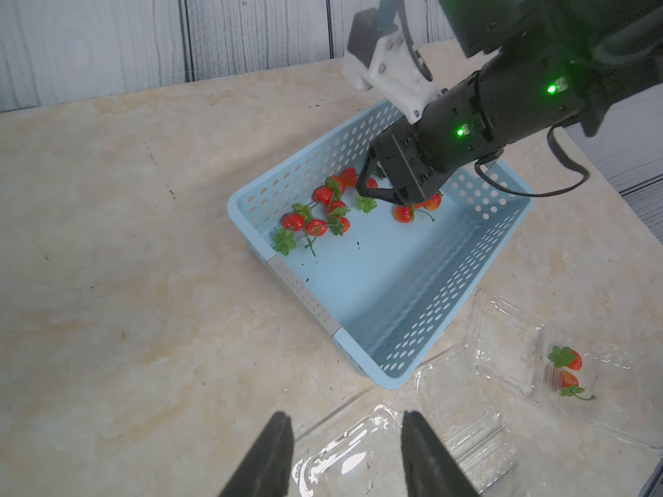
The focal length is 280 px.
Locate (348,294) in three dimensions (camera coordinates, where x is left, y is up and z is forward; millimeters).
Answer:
(-20, -50, 315)

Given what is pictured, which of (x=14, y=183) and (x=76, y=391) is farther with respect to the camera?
(x=14, y=183)

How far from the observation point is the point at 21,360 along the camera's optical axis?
238 millimetres

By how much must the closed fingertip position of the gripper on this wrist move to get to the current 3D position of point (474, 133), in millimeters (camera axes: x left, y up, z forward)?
(-99, 129, 103)

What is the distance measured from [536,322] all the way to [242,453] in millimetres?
377

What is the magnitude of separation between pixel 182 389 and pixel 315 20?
49.0 cm

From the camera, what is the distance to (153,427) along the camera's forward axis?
237 millimetres

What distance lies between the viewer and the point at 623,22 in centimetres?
12.1

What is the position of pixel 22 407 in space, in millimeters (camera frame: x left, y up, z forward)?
(250, -121, 226)

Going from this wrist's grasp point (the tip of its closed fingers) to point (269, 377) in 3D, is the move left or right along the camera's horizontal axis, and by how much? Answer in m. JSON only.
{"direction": "left", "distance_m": 0.062}

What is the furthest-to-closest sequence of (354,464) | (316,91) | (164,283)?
(316,91) → (164,283) → (354,464)

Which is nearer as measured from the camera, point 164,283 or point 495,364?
point 164,283

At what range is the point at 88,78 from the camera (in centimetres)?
34.6

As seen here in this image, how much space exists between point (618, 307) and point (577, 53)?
1.430 feet

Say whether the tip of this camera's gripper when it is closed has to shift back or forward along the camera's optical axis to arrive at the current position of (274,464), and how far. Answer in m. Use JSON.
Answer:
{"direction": "back", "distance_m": 0.025}

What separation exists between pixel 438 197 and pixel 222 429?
35.5 cm

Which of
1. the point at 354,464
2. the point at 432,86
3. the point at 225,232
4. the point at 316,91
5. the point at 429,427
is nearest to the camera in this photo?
the point at 429,427

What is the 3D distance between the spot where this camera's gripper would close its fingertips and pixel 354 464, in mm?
210

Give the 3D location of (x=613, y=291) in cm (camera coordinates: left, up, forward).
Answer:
(-42.9, -6.2, 41.2)

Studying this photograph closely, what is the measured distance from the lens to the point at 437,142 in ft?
0.714

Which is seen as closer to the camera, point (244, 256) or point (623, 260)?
point (244, 256)

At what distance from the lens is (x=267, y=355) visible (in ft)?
0.909

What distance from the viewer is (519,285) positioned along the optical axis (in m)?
0.376

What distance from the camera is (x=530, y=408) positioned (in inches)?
12.24

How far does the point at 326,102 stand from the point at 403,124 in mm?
249

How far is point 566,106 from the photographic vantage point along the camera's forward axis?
0.159 metres

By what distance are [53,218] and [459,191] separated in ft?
1.547
